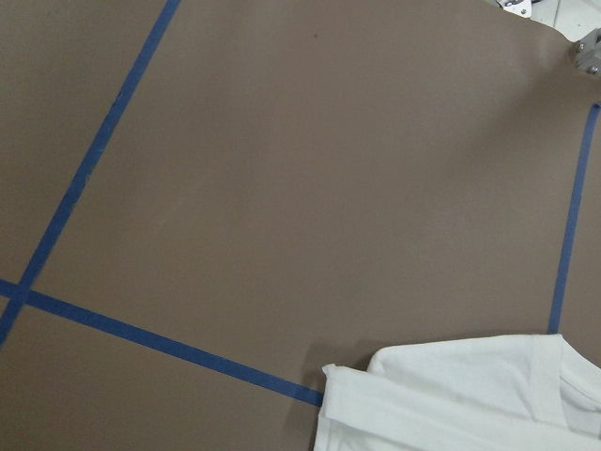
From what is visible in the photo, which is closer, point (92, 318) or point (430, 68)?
point (92, 318)

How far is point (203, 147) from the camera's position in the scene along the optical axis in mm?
341

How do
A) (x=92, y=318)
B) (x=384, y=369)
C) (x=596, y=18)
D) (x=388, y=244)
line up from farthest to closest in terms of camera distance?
(x=596, y=18) > (x=388, y=244) > (x=384, y=369) > (x=92, y=318)

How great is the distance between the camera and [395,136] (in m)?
0.377

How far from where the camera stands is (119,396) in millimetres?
295

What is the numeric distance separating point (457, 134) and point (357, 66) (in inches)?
4.25

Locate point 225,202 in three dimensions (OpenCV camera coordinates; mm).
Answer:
(-58, -20, 336)

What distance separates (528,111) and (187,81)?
1.019 feet

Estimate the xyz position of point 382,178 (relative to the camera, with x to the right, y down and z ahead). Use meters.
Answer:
(0.068, -0.041, 0.366)

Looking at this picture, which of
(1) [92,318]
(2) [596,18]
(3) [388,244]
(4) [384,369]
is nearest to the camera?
(1) [92,318]

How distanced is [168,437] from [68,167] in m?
0.204

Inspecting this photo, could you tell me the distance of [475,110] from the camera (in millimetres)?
399

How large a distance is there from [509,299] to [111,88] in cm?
36.3

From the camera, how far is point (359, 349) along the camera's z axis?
33.3 cm

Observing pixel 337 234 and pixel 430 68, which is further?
pixel 430 68

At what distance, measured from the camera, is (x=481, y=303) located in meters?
0.360

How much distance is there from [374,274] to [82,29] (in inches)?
11.82

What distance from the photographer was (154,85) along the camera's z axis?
344 millimetres

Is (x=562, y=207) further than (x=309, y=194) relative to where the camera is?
Yes

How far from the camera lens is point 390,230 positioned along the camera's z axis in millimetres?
357

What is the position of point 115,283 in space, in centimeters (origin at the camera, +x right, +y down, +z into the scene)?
(-13.1, 3.9, 30.9)

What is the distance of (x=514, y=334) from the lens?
35.4cm

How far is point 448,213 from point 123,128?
0.888 feet
